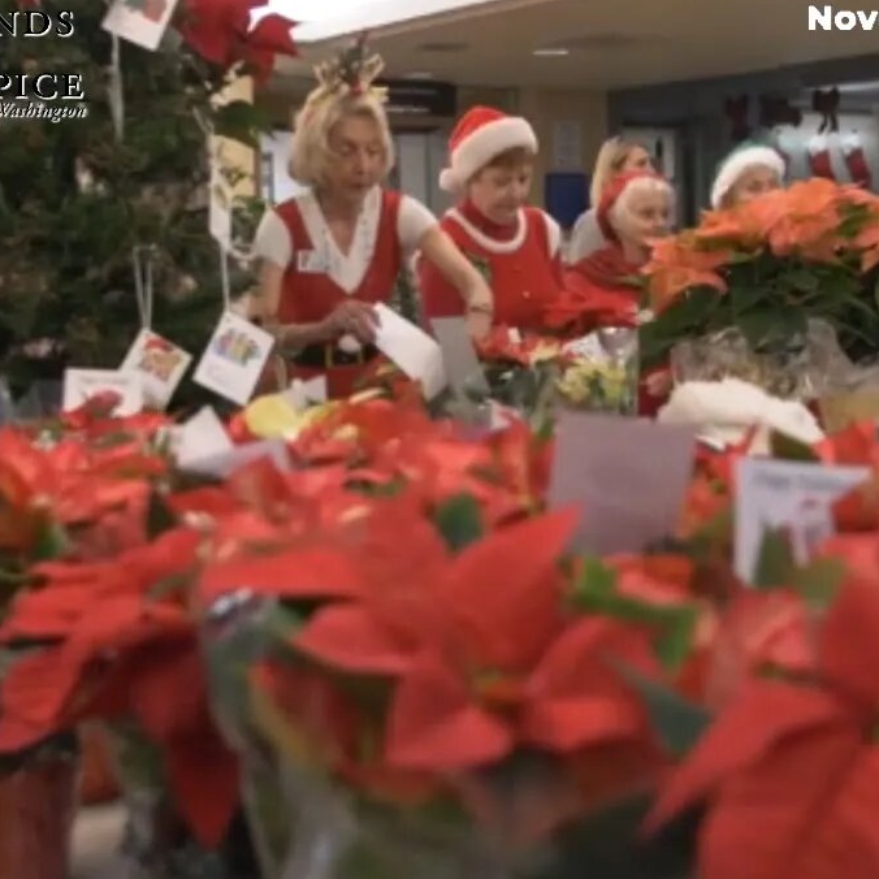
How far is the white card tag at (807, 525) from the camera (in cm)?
81.3
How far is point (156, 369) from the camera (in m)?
1.978
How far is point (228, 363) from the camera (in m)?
2.035
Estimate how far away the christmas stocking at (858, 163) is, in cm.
1108.6
